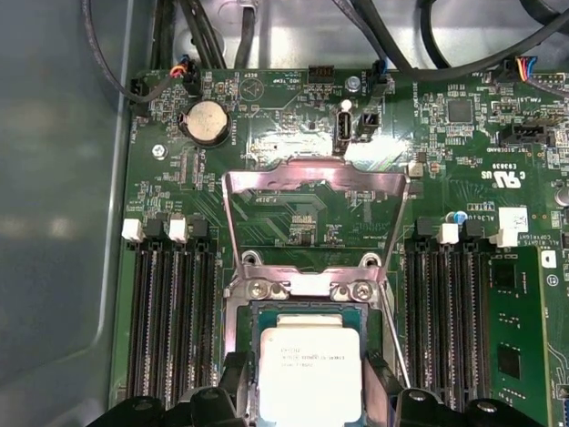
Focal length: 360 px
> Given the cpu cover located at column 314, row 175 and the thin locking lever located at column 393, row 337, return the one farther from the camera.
thin locking lever
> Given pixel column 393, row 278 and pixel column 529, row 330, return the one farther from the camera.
pixel column 393, row 278
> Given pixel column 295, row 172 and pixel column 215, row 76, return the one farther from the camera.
pixel column 215, row 76
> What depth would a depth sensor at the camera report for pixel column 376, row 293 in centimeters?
15.9
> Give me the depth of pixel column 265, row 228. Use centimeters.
17.1
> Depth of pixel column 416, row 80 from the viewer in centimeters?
16.9
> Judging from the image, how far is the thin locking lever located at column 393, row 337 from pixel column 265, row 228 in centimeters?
7.5
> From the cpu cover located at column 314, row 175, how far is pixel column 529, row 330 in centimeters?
10.1
